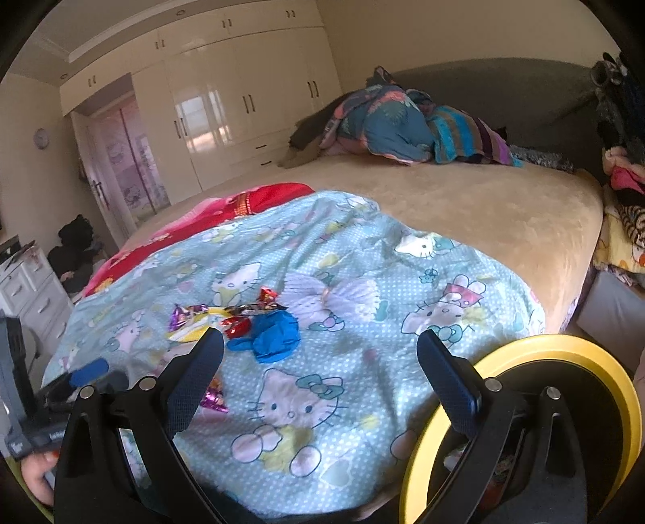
Between the red blanket at (242, 205) and the blue bag at (274, 335), the one closer to the camera is the blue bag.
The camera is separated from the point at (264, 162) by 2639 millimeters.
Straight-line distance, the point at (270, 129) to the red blanket at (242, 205): 2245 millimeters.
Measured from the camera, the bed at (483, 210) is 484 millimeters away.
